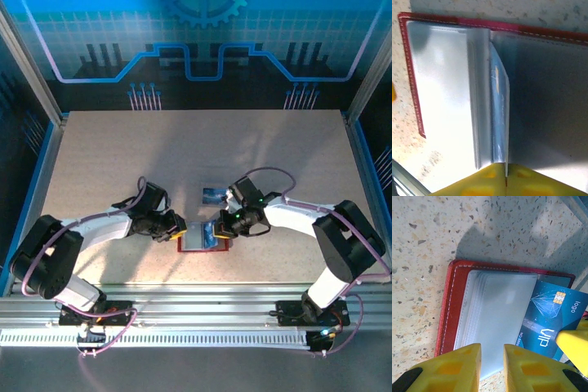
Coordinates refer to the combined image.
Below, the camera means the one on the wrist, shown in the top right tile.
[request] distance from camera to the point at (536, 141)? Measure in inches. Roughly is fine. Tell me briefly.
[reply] Roughly 4in from the viewpoint.
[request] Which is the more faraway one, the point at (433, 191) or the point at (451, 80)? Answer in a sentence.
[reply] It would be the point at (433, 191).
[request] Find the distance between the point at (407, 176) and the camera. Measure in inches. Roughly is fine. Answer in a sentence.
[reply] Its depth is about 12in.
